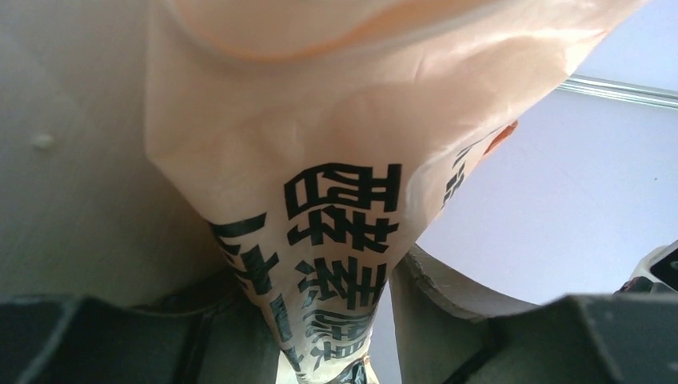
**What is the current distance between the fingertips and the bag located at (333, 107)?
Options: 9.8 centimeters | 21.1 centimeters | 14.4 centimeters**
9.8 centimeters

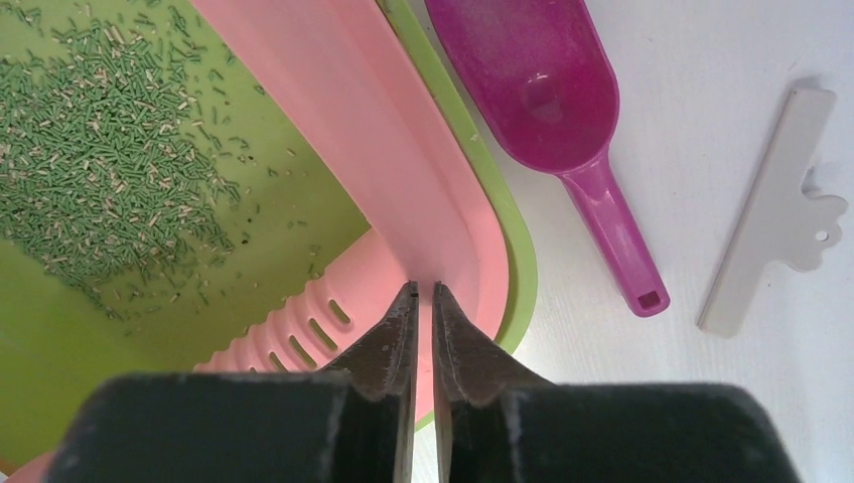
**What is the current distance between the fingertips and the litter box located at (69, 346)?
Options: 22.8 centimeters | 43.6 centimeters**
22.8 centimeters

